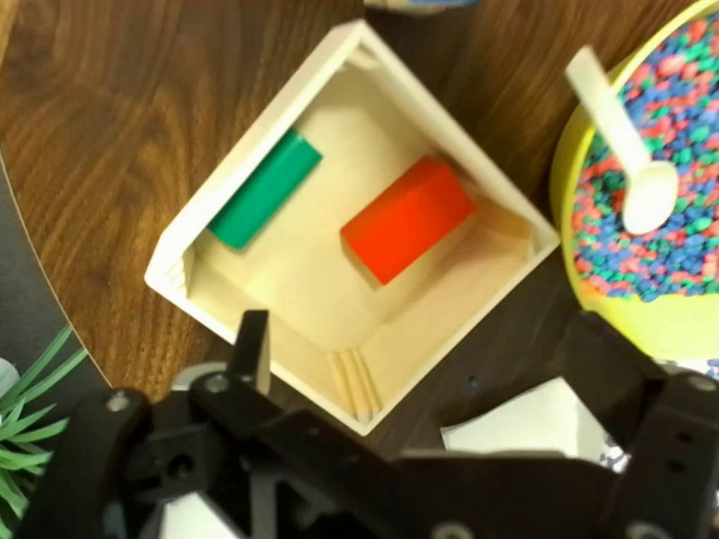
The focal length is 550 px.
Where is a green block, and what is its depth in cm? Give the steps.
Location: (265, 189)
Opposite edges: (222, 242), (308, 141)
Size in the image = √((308 - 222)² + (242 - 141)²) = 133 px
True size ≈ 6.1 cm
Distance from the camera = focal length × true size / size in the image = 550 × 6.1 / 133 = 25.2 cm
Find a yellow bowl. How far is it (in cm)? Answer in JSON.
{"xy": [676, 321], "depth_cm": 29.6}
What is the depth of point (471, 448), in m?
0.36
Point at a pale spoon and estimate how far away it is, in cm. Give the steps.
Location: (650, 195)
Opposite edges: (595, 54), (660, 225)
Size in the image = √((660 - 595)² + (225 - 54)²) = 183 px
True size ≈ 9.7 cm
Distance from the camera = focal length × true size / size in the image = 550 × 9.7 / 183 = 29.2 cm
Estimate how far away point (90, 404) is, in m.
0.11
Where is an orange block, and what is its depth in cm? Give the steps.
Location: (409, 219)
Opposite edges: (360, 262), (457, 177)
Size in the image = √((457 - 360)² + (262 - 177)²) = 129 px
True size ≈ 6.3 cm
Distance from the camera = focal length × true size / size in the image = 550 × 6.3 / 129 = 26.9 cm
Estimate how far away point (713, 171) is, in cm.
28.4
